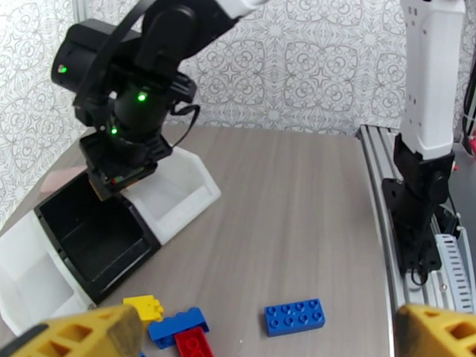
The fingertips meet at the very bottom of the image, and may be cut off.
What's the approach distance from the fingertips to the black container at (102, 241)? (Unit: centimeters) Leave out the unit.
24.0
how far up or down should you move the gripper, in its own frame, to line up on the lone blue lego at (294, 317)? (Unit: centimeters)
17.5 down
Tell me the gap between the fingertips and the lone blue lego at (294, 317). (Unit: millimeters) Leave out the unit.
222
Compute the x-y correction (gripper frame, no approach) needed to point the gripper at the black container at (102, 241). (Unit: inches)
9.4 to the left / 6.4 down
